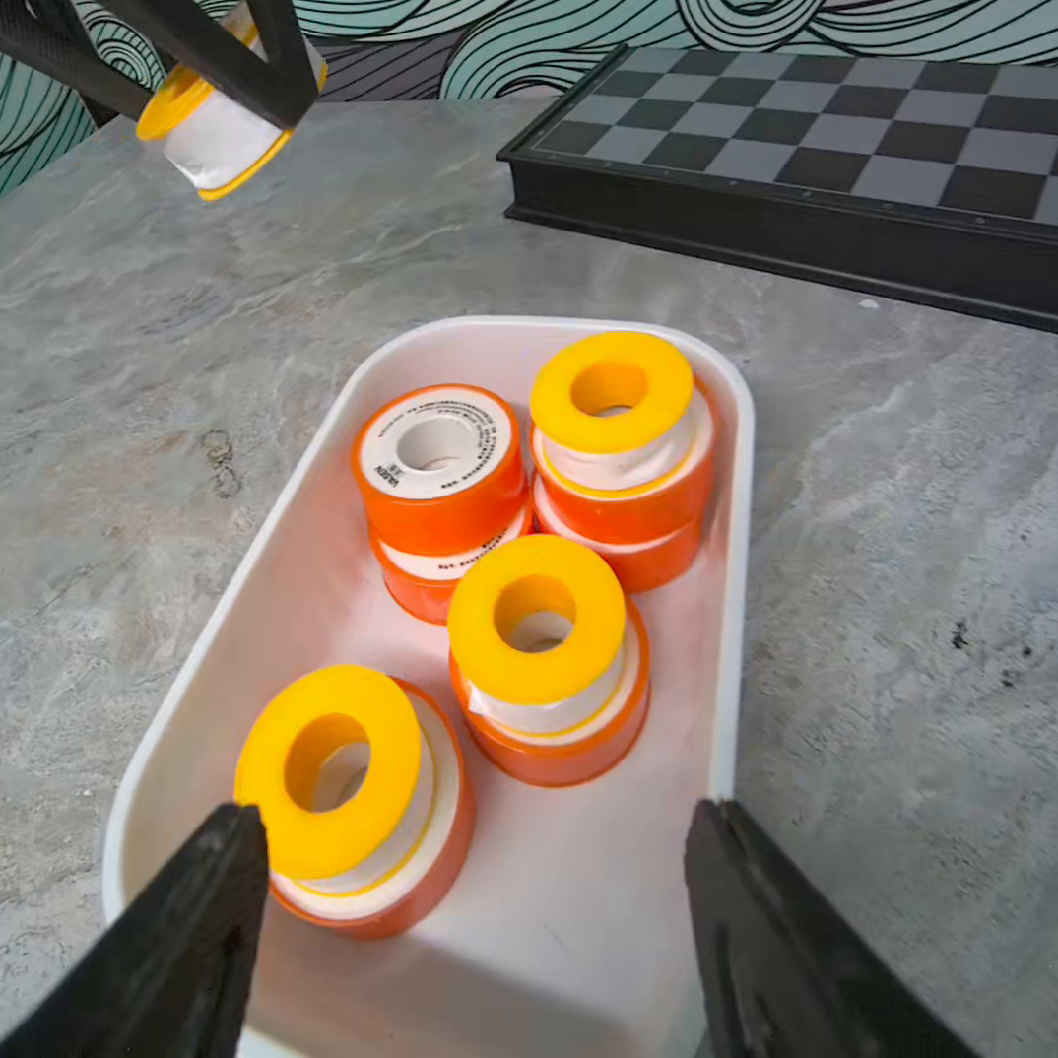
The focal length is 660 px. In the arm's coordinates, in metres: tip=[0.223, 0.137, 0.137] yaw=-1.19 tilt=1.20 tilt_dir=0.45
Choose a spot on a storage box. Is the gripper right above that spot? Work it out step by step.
Storage box: pixel (577, 859)
Spot straight below the gripper: (552, 969)
Offset right in the picture ≈ 0.010 m
Offset up in the picture ≈ 0.026 m
Picture right, in the arm's axes = (cos(yaw), sin(yaw)) = (cos(-1.19), sin(-1.19)) = (0.372, -0.928)
Picture up, in the arm's axes = (-sin(yaw), cos(yaw)) = (0.928, 0.372)
Move = offset right × picture right + offset up × picture up = 0.010 × (0.372, -0.928) + 0.026 × (0.928, 0.372) = (0.028, 0.000) m
Goal = tip + move = (0.223, 0.137) + (0.028, 0.000) = (0.251, 0.137) m
Distance to move = √(0.028² + 0.000²) = 0.028 m
Lined up (within 0.02 m)? 0.028 ≥ 0.02, so no
